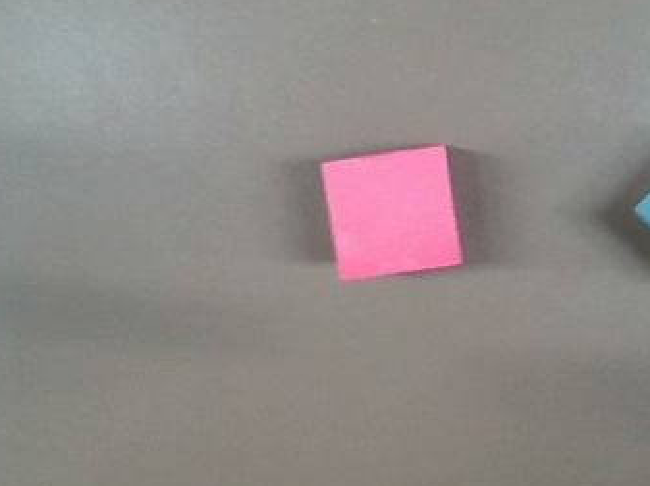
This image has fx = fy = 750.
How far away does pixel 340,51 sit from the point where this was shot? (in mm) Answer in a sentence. The distance between the lens and pixel 340,51 is 418 millimeters.
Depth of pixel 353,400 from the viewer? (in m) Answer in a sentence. The depth of pixel 353,400 is 0.442 meters.
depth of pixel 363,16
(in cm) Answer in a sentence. The camera is separated from pixel 363,16 by 41.4 centimeters.
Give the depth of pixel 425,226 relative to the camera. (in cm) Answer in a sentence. Pixel 425,226 has a depth from the camera of 36.5 centimeters.
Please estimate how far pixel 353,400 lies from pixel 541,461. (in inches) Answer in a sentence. Going straight from pixel 353,400 to pixel 541,461 covers 4.6 inches.
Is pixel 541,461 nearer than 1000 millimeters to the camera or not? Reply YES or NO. YES
